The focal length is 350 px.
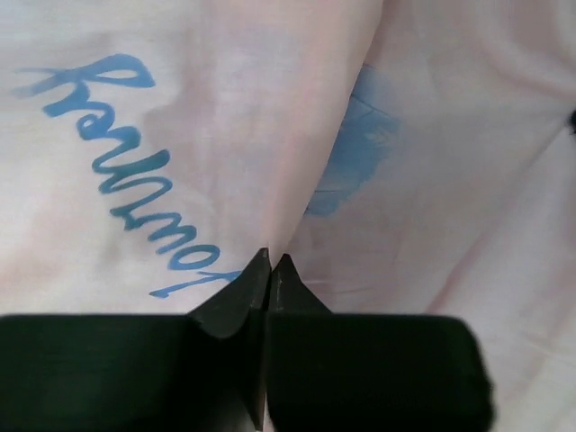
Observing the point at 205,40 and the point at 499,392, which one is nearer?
the point at 205,40

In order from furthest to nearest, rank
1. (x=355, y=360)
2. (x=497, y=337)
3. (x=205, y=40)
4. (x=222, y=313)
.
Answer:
(x=497, y=337)
(x=205, y=40)
(x=222, y=313)
(x=355, y=360)

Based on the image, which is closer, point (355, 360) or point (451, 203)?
point (355, 360)

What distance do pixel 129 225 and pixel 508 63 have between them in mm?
165

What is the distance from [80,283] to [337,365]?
0.524 feet

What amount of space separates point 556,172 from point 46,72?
207 mm

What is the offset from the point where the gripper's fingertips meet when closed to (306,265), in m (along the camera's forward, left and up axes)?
(0.012, -0.014, -0.004)

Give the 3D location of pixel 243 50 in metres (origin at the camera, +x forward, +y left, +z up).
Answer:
(0.125, 0.016, 0.061)

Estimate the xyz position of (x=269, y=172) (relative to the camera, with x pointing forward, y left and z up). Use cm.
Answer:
(14.2, 0.8, 1.9)

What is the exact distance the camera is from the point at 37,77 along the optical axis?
12.9 centimetres

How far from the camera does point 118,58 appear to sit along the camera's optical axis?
12.6 centimetres

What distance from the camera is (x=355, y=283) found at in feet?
0.550

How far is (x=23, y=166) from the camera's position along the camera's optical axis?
140 mm

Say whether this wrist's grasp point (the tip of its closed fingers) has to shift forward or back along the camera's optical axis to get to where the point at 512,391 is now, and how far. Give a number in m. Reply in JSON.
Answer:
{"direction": "forward", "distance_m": 0.048}

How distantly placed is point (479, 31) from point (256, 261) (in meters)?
0.115

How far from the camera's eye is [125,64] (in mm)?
126

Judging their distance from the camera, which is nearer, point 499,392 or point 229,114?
point 229,114

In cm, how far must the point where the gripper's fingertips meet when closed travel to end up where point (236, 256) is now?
1.8

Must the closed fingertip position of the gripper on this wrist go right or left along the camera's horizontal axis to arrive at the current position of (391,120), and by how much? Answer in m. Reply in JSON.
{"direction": "right", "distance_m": 0.046}

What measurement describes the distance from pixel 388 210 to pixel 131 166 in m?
0.108

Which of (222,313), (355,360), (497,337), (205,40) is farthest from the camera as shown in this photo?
(497,337)

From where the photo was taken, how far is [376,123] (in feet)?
0.452

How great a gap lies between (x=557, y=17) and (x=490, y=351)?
15.3cm

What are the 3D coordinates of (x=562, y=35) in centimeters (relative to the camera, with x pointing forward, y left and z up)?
(12.8, -10.1, 6.8)

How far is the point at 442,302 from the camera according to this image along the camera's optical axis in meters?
0.176

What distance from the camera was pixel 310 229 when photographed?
15.6 centimetres

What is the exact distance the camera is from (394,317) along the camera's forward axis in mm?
34
